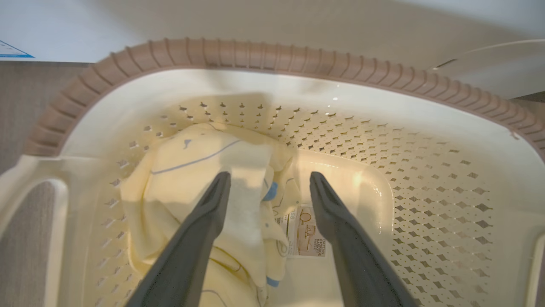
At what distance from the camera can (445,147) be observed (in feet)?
0.45

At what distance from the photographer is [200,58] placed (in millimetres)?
94

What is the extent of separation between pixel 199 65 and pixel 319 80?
5.6cm

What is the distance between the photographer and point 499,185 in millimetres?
123

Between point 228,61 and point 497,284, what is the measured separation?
214 millimetres

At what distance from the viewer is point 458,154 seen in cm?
13.4

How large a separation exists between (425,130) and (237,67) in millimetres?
120

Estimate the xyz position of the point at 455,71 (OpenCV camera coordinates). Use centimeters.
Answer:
(17.8, -7.6, 19.3)

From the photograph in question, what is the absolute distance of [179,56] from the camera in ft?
0.30

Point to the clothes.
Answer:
[187,170]

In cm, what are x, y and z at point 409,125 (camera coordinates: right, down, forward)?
(8.7, -1.6, 12.9)

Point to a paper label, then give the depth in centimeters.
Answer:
[304,237], 23.5 centimeters

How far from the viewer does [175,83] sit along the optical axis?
0.347 ft

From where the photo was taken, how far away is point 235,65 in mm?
97

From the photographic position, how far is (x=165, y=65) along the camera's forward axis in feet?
0.31
